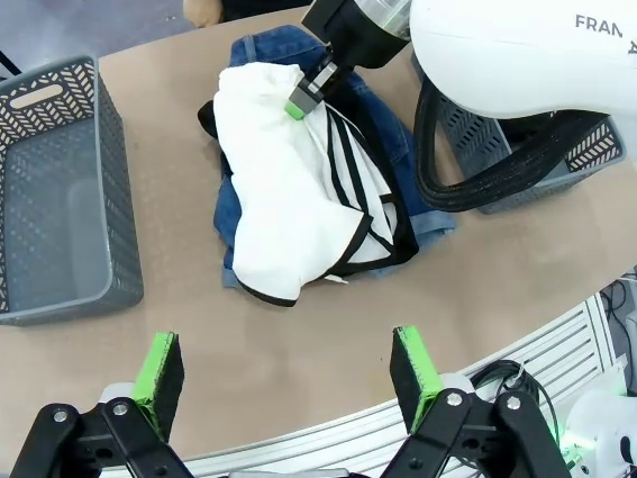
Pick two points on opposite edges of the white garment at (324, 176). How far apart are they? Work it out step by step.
Physical size ≈ 15.9 cm
Endpoints: (235, 187), (378, 170)
Apparent size = √((378 − 235)² + (187 − 170)²) = 144 px
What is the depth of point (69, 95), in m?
0.490
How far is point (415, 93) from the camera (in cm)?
56.7
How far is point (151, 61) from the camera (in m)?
0.587
